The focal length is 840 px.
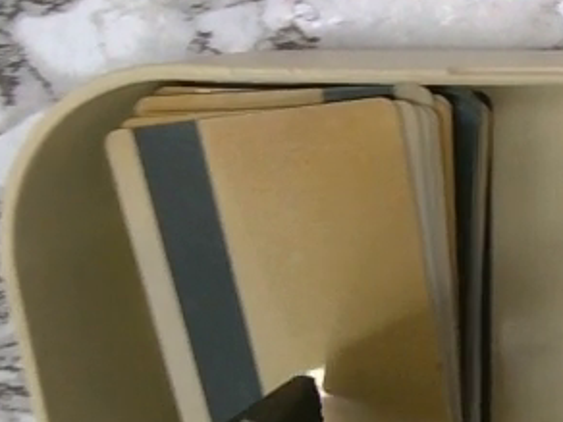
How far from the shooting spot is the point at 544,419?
173mm

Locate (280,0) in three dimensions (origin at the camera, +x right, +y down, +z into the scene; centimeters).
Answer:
(0.1, -4.2, 17.7)

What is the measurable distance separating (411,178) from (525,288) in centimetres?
4.6

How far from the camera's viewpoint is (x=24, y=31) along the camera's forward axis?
20.1 centimetres

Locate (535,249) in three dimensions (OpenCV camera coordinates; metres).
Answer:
(0.052, 0.008, 0.166)

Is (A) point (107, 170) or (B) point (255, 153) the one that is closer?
(B) point (255, 153)

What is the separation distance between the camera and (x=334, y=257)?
5.85 inches

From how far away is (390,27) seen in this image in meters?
0.17

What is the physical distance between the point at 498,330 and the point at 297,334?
46 millimetres

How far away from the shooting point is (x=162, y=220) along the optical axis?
160mm

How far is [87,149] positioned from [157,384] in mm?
55

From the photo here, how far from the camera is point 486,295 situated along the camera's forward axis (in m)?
0.17

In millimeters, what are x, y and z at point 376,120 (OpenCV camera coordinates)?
(16, -15, 139)

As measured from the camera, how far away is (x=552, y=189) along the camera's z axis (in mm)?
162

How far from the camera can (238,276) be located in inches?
6.18

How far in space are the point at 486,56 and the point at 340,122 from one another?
0.117ft

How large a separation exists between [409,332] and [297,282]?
0.02 metres

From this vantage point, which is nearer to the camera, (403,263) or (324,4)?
(403,263)

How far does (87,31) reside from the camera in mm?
195
